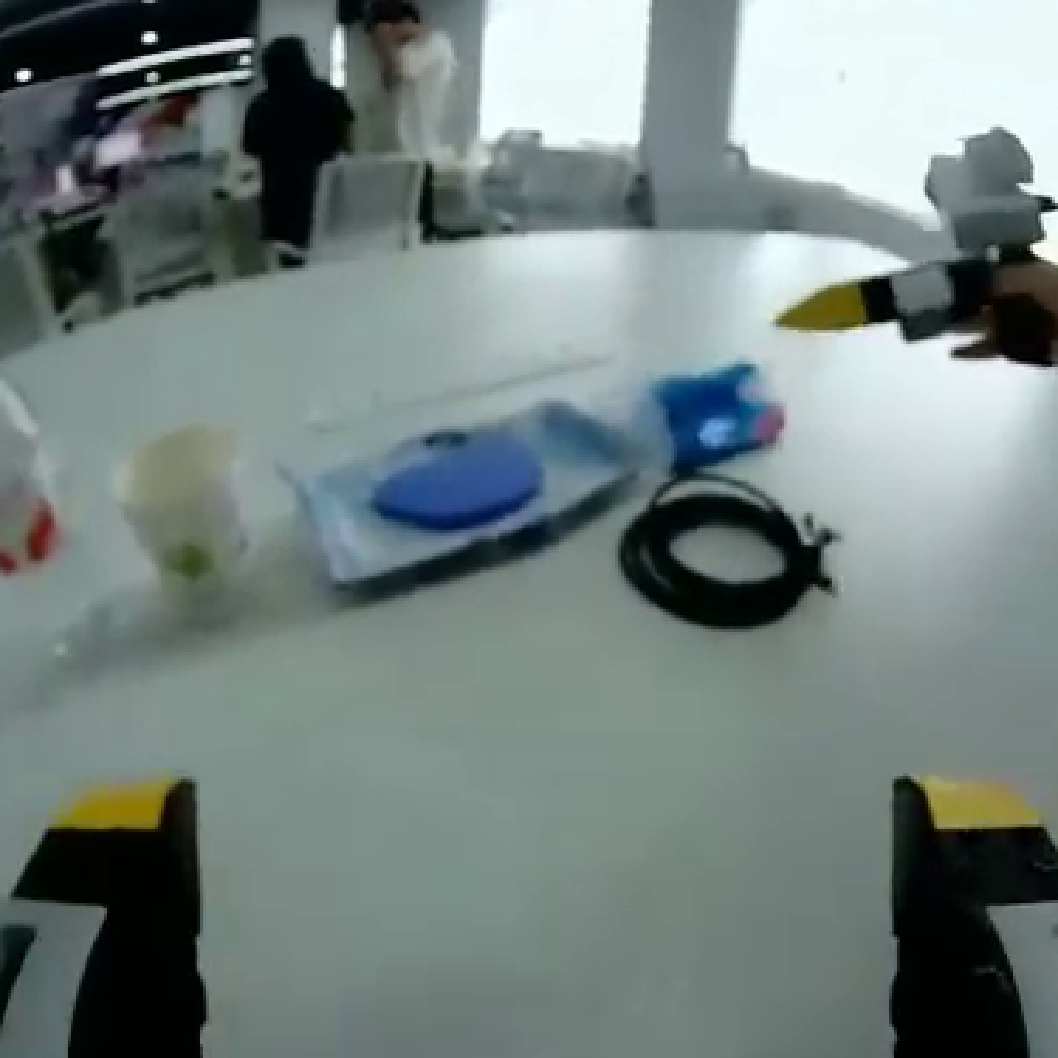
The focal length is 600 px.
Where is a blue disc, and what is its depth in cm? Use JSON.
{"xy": [455, 483], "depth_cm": 35.5}
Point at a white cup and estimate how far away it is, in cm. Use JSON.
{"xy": [187, 503], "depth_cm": 22.8}
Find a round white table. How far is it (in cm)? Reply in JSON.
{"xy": [548, 718], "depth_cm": 24.2}
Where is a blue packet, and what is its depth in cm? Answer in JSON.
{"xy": [712, 407], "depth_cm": 41.7}
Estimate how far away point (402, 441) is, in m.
0.416
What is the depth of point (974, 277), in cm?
24.2
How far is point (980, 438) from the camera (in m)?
0.495
